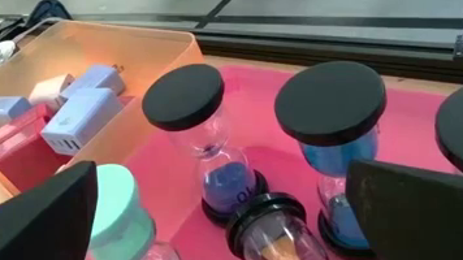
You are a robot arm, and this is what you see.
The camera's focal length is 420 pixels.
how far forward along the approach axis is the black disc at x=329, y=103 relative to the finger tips 7.1 cm
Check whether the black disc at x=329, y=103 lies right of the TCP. Yes
